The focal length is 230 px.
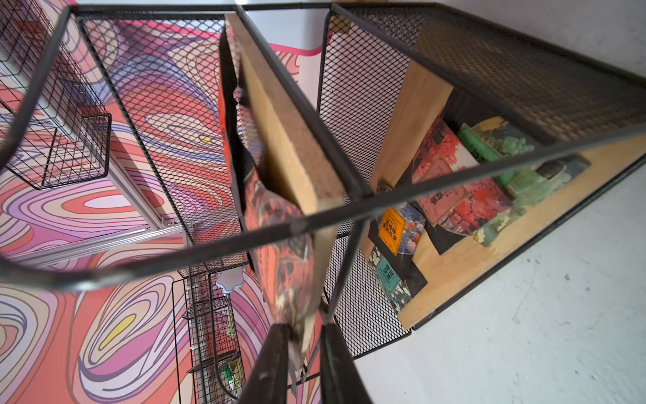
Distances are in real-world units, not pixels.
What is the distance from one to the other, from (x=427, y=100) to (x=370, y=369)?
50.1cm

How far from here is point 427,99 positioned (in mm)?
204

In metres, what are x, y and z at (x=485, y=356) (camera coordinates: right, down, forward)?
(0.153, 0.136, 0.227)

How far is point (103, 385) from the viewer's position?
21.67 inches

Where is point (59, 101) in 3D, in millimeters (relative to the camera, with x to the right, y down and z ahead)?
(-356, -126, 294)

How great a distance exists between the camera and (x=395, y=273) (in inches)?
11.97

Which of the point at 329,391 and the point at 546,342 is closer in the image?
the point at 329,391

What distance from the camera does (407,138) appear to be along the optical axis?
0.238 m

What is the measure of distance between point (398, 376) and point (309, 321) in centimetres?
40.2

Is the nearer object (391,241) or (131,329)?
(391,241)

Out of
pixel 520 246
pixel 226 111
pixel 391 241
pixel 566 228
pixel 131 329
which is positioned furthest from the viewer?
pixel 131 329

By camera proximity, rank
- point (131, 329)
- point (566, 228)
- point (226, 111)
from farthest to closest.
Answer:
1. point (131, 329)
2. point (566, 228)
3. point (226, 111)

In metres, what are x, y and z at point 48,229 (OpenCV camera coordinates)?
(-0.791, 0.073, 0.622)

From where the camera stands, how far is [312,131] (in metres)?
0.066

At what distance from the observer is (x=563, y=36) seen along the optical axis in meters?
0.133

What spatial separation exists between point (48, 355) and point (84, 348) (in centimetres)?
8.2

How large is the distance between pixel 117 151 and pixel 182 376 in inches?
21.81

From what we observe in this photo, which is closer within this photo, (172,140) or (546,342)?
(546,342)

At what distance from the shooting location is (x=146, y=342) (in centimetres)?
60.5

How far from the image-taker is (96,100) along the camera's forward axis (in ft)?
1.336

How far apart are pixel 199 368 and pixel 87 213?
0.519 m

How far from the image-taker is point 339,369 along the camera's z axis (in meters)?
0.067

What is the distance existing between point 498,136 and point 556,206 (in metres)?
0.050
